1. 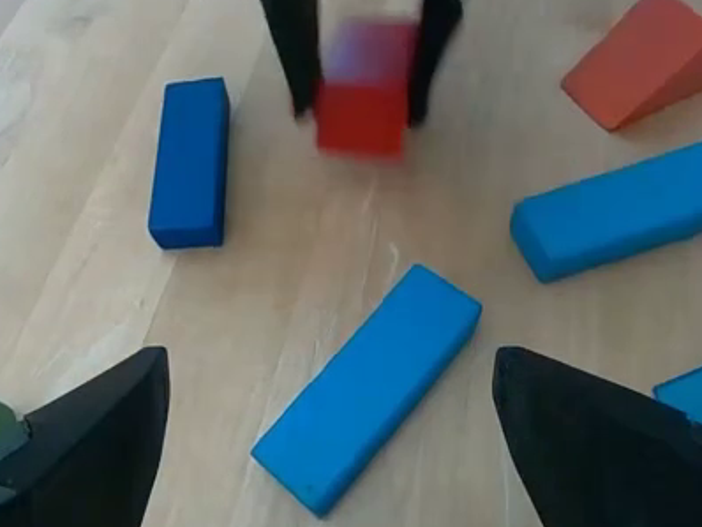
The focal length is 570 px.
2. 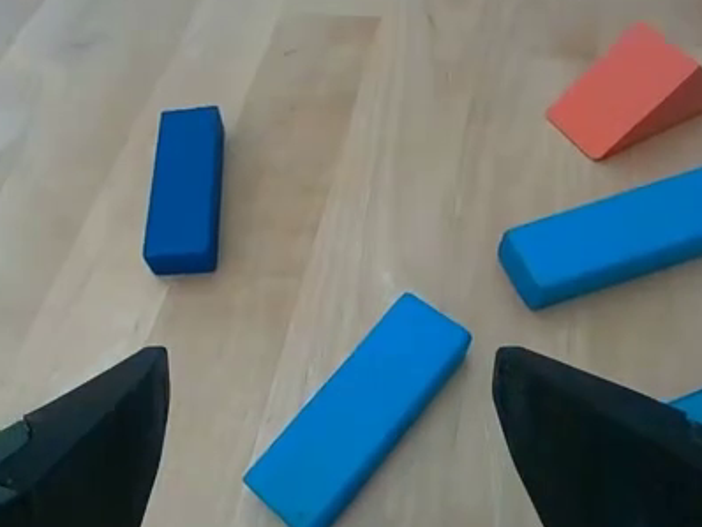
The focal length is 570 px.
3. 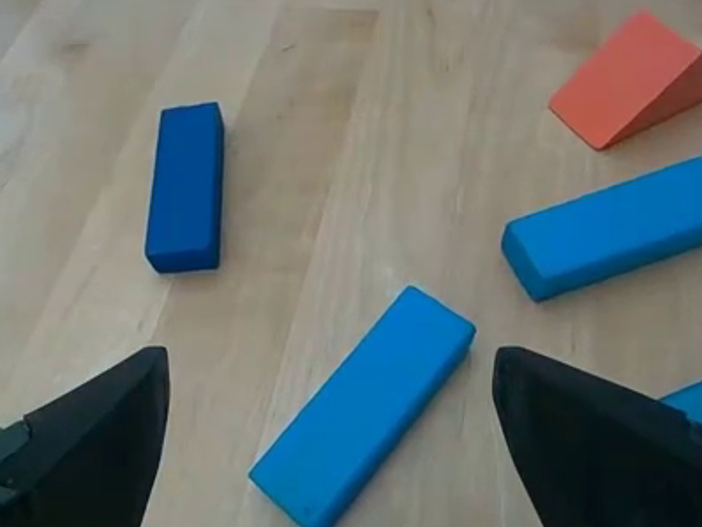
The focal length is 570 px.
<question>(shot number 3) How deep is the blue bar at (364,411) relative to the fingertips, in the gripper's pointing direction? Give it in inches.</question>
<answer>Around 1.7 in.</answer>
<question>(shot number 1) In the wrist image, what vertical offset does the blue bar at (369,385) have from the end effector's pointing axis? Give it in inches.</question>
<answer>1.0 in down.</answer>
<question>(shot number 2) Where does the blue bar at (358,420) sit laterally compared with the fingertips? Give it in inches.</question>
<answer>0.5 in right.</answer>
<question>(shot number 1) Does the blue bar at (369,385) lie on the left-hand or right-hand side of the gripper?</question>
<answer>Right.</answer>
